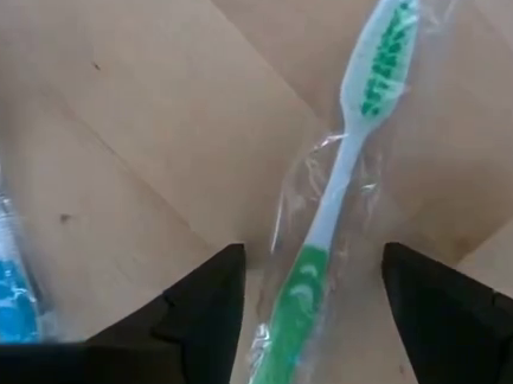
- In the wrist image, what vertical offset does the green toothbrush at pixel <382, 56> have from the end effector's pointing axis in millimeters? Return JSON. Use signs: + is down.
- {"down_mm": -55}
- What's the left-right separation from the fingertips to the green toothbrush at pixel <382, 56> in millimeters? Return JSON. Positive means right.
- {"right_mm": 13}
